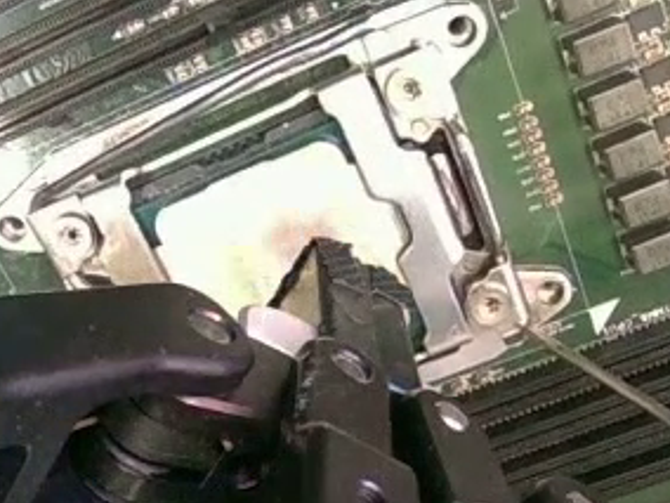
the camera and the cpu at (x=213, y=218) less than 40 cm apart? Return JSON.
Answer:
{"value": true}
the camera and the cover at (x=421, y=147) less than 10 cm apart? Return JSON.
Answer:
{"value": false}
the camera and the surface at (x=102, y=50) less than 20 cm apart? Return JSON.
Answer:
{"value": true}
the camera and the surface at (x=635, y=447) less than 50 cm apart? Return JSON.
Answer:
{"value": true}
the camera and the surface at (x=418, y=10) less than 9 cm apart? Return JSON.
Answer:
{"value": false}
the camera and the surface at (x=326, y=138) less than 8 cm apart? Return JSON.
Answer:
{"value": false}
